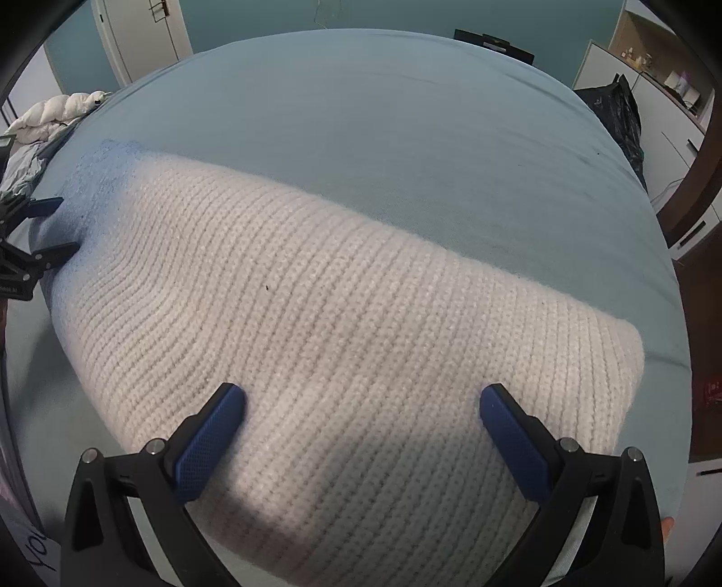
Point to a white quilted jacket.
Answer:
(59, 113)

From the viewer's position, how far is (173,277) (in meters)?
0.14

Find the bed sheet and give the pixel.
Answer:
[406,135]

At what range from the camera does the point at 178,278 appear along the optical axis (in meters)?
0.14

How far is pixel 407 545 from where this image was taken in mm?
74

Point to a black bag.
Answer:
(618, 113)
